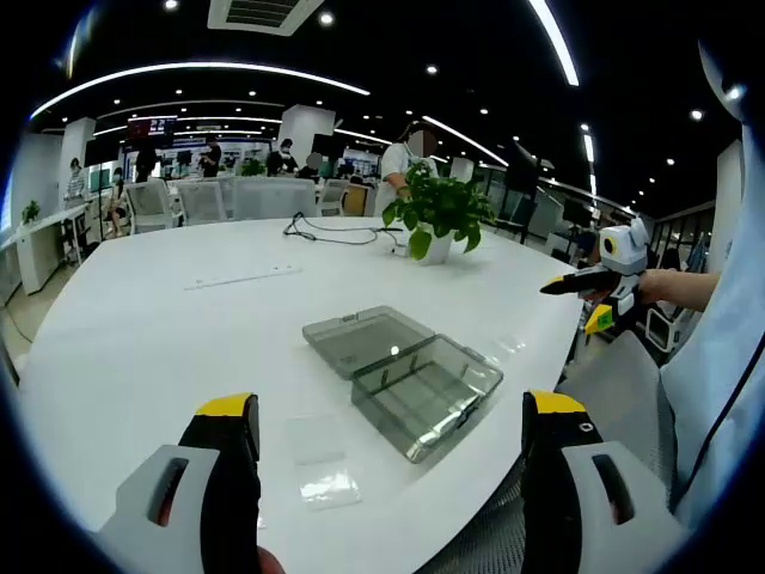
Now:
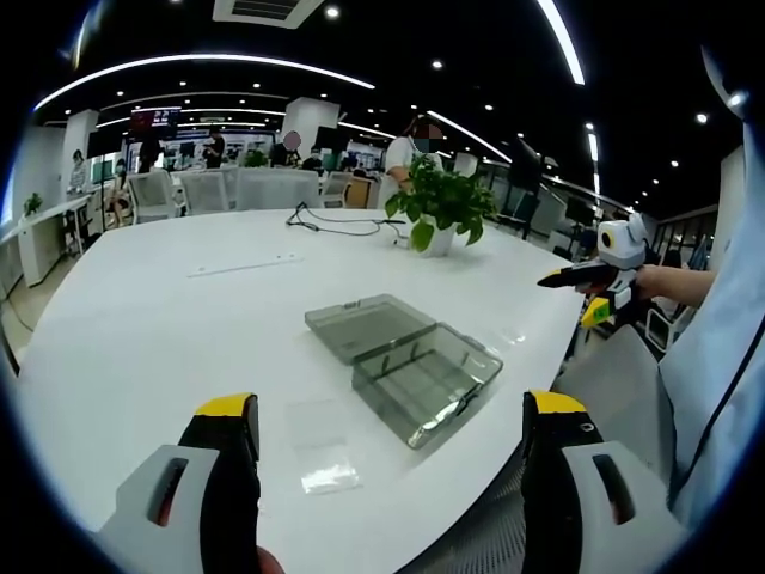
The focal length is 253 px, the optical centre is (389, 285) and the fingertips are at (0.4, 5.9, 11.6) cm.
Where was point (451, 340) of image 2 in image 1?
[450, 351]
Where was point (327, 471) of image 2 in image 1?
[327, 485]
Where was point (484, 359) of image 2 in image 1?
[484, 369]
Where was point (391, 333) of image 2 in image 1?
[390, 345]
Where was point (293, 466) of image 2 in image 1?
[293, 480]
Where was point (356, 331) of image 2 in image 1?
[355, 345]
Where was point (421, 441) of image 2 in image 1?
[421, 455]
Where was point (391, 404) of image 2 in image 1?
[390, 419]
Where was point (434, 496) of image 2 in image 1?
[434, 508]
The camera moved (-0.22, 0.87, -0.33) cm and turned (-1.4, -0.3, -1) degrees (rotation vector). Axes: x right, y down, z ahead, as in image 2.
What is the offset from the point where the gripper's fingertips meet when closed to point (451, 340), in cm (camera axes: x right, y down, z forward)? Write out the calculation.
In image 1: (450, 351)
Lens distortion: small
Without the rotation = (450, 351) rotated by (1.4, 0.3, 1) degrees = (450, 346)
Shift in y = 346 - 340 = 6 px, too small to triangulate
Depth ≈ 35.1 cm
Right of the camera ≈ 9.0 cm
Down from the camera ≈ 7.9 cm
From the fingertips = (right, down, depth) - fingertips = (9.0, 7.9, 35.1) - (0.4, 5.9, 11.6) = (8.6, 2.0, 23.5) cm
Between the fingers? no
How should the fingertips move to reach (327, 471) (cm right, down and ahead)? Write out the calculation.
In image 1: (327, 485)
Lens distortion: too large to triangulate
Depth ≈ 17.7 cm
Right of the camera ≈ -5.5 cm
Down from the camera ≈ 16.7 cm
From the fingertips = (right, down, depth) - fingertips = (-5.5, 16.7, 17.7) - (0.4, 5.9, 11.6) = (-5.9, 10.8, 6.1) cm
Between the fingers? no
